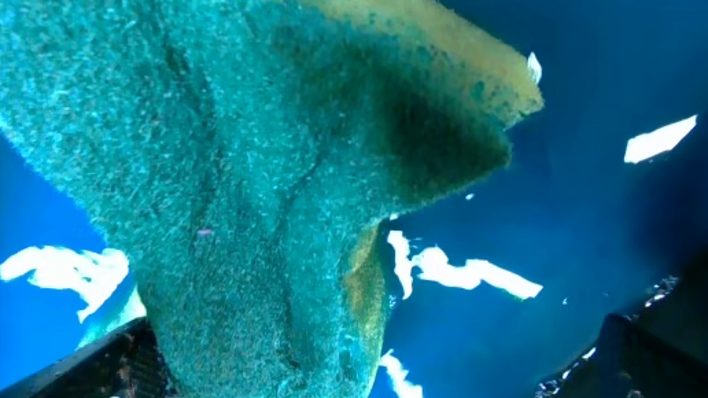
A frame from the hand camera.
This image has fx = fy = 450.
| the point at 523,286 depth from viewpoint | 11 cm |
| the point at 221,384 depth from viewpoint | 10 cm |
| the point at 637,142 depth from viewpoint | 9 cm |
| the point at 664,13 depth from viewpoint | 7 cm |
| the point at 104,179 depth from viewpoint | 8 cm |
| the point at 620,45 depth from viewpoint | 8 cm |
